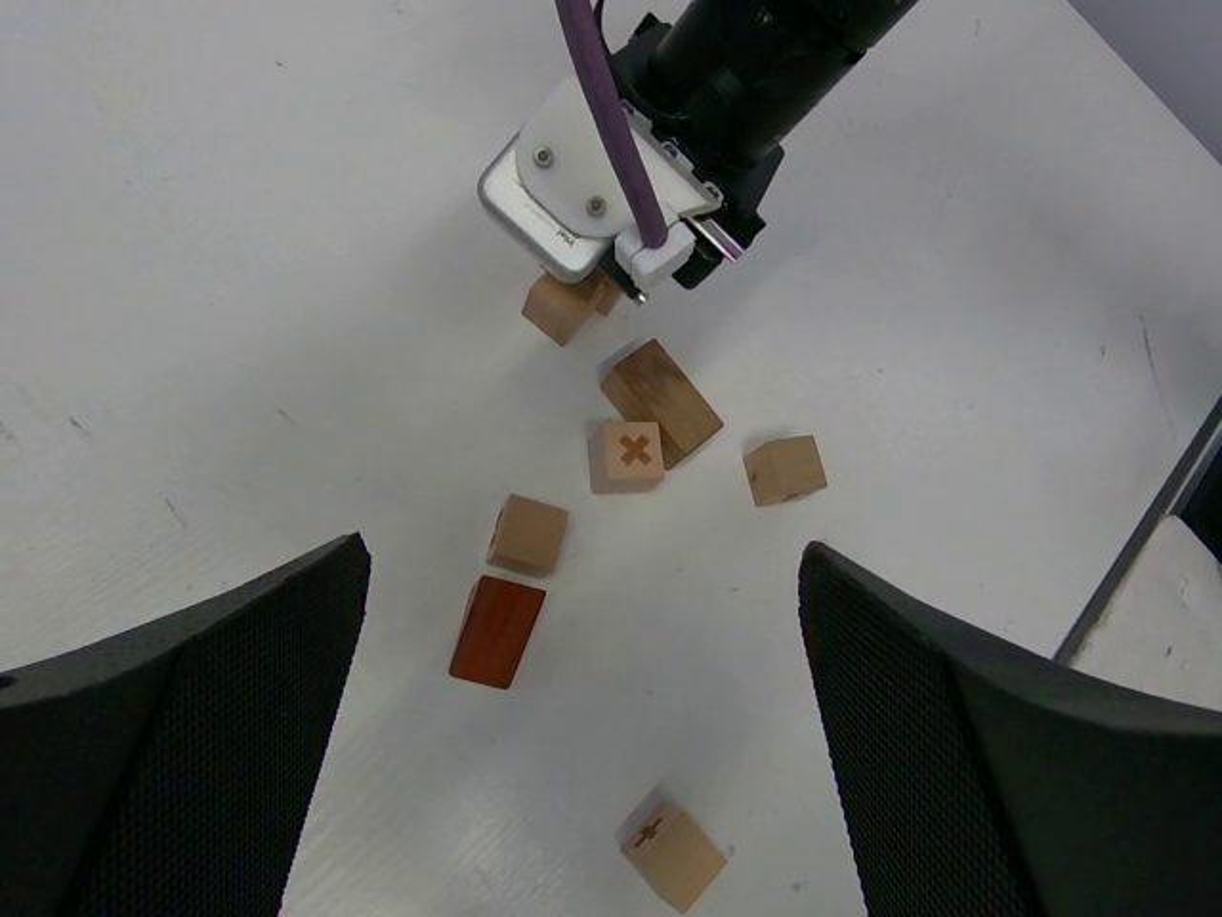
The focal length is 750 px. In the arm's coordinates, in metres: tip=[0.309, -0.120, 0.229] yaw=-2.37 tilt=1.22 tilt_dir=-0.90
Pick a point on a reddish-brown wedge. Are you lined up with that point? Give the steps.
Reddish-brown wedge: pixel (499, 631)
Spot straight below the gripper: (478, 641)
Gap right in the image: about 0.008 m
Gap up in the image: about 0.004 m
Image right, in the arm's axes = (cos(yaw), sin(yaw)) = (cos(-2.37), sin(-2.37)) = (-0.717, -0.697)
Image up, in the arm's axes = (-sin(yaw), cos(yaw)) = (0.697, -0.717)
Move = gap right * image right + gap up * image up = 0.008 * (-0.717, -0.697) + 0.004 * (0.697, -0.717) = (-0.003, -0.008) m
Goal = tip + move = (0.309, -0.120) + (-0.003, -0.008) = (0.306, -0.128) m
Distance to move = sqrt((-0.003)^2 + (-0.008)^2) = 0.009 m
Lined up (within 0.02 m)? 0.009 < 0.02, so yes
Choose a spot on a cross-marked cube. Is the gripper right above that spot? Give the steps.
Cross-marked cube: pixel (629, 453)
Spot straight below the gripper: (478, 641)
Gap right in the image: about 0.067 m
Gap up in the image: about 0.091 m
Image right, in the arm's axes = (cos(yaw), sin(yaw)) = (cos(-2.37), sin(-2.37)) = (-0.717, -0.697)
Image up, in the arm's axes = (-sin(yaw), cos(yaw)) = (0.697, -0.717)
Move = gap right * image right + gap up * image up = 0.067 * (-0.717, -0.697) + 0.091 * (0.697, -0.717) = (0.015, -0.112) m
Goal = tip + move = (0.309, -0.120) + (0.015, -0.112) = (0.324, -0.232) m
Distance to move = sqrt(0.015^2 + (-0.112)^2) = 0.113 m
Lined up (within 0.02 m)? 0.113 >= 0.02, so no
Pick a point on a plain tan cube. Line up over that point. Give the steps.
Plain tan cube: pixel (527, 533)
Spot straight below the gripper: (478, 641)
Gap right in the image: about 0.018 m
Gap up in the image: about 0.048 m
Image right, in the arm's axes = (cos(yaw), sin(yaw)) = (cos(-2.37), sin(-2.37)) = (-0.717, -0.697)
Image up, in the arm's axes = (-sin(yaw), cos(yaw)) = (0.697, -0.717)
Move = gap right * image right + gap up * image up = 0.018 * (-0.717, -0.697) + 0.048 * (0.697, -0.717) = (0.021, -0.047) m
Goal = tip + move = (0.309, -0.120) + (0.021, -0.047) = (0.330, -0.167) m
Distance to move = sqrt(0.021^2 + (-0.047)^2) = 0.051 m
Lined up already (within 0.02 m)? 0.051 >= 0.02, so no
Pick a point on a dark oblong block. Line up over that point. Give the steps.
Dark oblong block: pixel (663, 400)
Spot straight below the gripper: (478, 641)
Gap right in the image: about 0.085 m
Gap up in the image: about 0.123 m
Image right, in the arm's axes = (cos(yaw), sin(yaw)) = (cos(-2.37), sin(-2.37)) = (-0.717, -0.697)
Image up, in the arm's axes = (-sin(yaw), cos(yaw)) = (0.697, -0.717)
Move = gap right * image right + gap up * image up = 0.085 * (-0.717, -0.697) + 0.123 * (0.697, -0.717) = (0.025, -0.147) m
Goal = tip + move = (0.309, -0.120) + (0.025, -0.147) = (0.334, -0.267) m
Distance to move = sqrt(0.025^2 + (-0.147)^2) = 0.149 m
Lined up already (within 0.02 m)? 0.149 >= 0.02, so no
